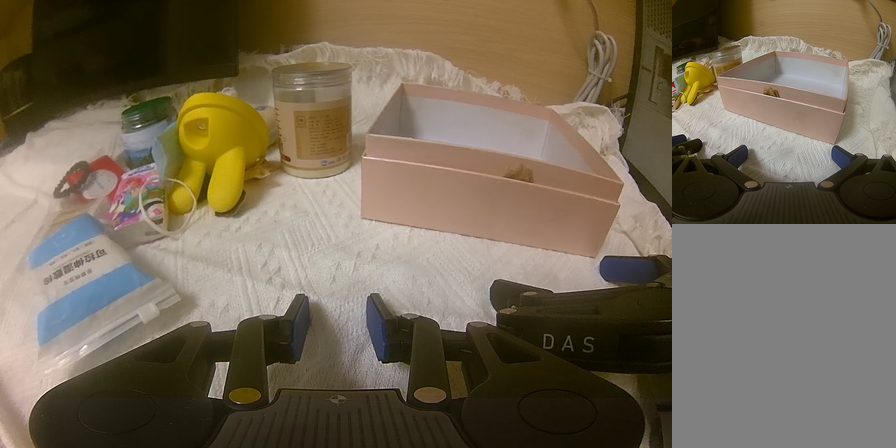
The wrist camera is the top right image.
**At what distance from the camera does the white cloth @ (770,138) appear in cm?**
17 cm.

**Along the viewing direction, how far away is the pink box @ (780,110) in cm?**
16 cm.

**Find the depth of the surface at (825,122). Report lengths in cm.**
14 cm.

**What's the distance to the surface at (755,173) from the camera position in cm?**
13 cm.

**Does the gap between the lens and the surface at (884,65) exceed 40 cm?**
Nope.

